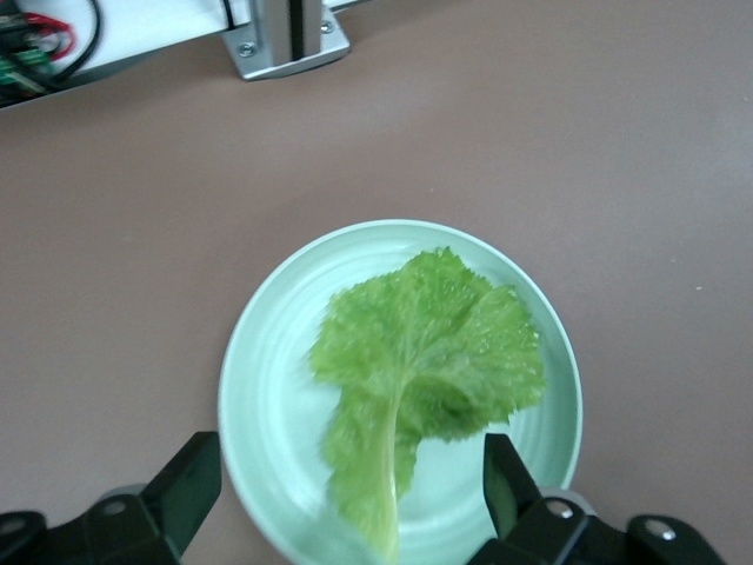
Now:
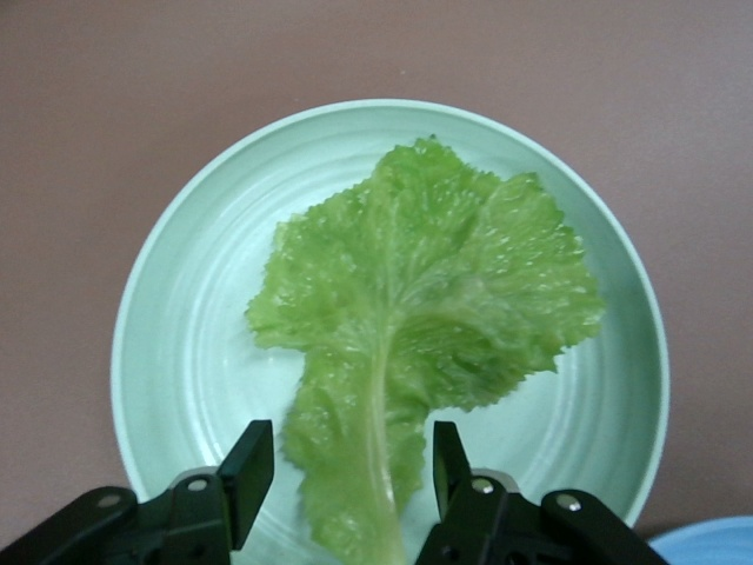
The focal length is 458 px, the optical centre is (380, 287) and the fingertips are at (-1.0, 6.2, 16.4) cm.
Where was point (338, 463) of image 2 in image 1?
[359, 467]
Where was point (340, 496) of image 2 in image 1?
[359, 488]
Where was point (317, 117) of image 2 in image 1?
[371, 227]
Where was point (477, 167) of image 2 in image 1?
[475, 272]
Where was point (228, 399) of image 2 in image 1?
[286, 413]
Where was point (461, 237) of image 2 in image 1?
[458, 322]
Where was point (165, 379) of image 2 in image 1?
[248, 394]
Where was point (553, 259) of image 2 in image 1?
[517, 347]
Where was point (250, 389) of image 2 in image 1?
[301, 408]
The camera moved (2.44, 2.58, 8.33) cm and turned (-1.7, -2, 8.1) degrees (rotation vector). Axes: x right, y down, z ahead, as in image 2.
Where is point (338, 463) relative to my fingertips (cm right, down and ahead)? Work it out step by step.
In image 1: (359, 467)
Lens distortion: small
Without the rotation = (359, 467) rotated by (1.7, 2, -8.1) degrees = (399, 452)
Disparity in x = 399 - 338 = 61 px
Pixels from centre = 399 - 380 = 19 px
Depth = (focal length * move right - pixels from centre * move ahead) / disparity = (458 * 2.44 - 19 * 8.33) / 61 = (1117.52 - 158.27) / 61 = 959.25 / 61 = 15.7 cm
Right of the camera = (x - centre x) * depth / focal length = (338 - 380) * 15.7 / 458 = -1.4 cm
Down from the camera = (y - centre y) * depth / focal length = (463 - 287) * 15.7 / 458 = 6.0 cm
Offset = (right, down, depth) - fingertips = (-1.4, 6.0, 15.7) - (-1.0, 6.2, 16.4) = (-0.4, -0.2, -0.7) cm
Would closing now pinch that exact spot? yes
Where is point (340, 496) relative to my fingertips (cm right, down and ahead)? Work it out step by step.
In image 1: (359, 488)
Lens distortion: small
Without the rotation = (359, 488) rotated by (1.7, 2, -8.1) degrees = (402, 472)
Disparity in x = 402 - 340 = 62 px
Pixels from centre = 402 - 380 = 22 px
Depth = (focal length * move right - pixels from centre * move ahead) / disparity = (458 * 2.44 - 22 * 8.33) / 62 = (1117.52 - 183.26) / 62 = 934.26 / 62 = 15.1 cm
Right of the camera = (x - centre x) * depth / focal length = (340 - 380) * 15.1 / 458 = -1.3 cm
Down from the camera = (y - centre y) * depth / focal length = (496 - 287) * 15.1 / 458 = 6.9 cm
Offset = (right, down, depth) - fingertips = (-1.3, 6.9, 15.1) - (-1.0, 6.2, 16.4) = (-0.3, 0.7, -1.3) cm
Would closing now pinch that exact spot? yes
